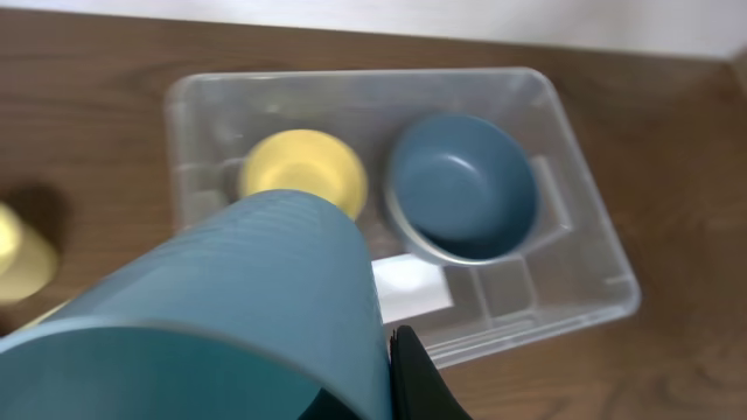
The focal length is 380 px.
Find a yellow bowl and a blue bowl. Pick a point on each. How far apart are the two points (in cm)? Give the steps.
Yellow bowl: at (301, 161), depth ≈ 41.8 cm
Blue bowl: at (460, 194), depth ≈ 45.7 cm
Difference in the image plane ≈ 18.6 cm
Depth difference = 45.7 - 41.8 = 3.9 cm
Distance = sqrt(difference in the image plane^2 + depth difference^2) = sqrt(18.6^2 + 3.9^2) = 19.0 cm
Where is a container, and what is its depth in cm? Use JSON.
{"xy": [216, 110], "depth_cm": 34.9}
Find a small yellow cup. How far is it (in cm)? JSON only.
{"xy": [27, 252], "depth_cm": 30.8}
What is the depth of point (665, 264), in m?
0.547
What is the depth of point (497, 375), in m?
0.430
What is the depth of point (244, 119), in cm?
42.4
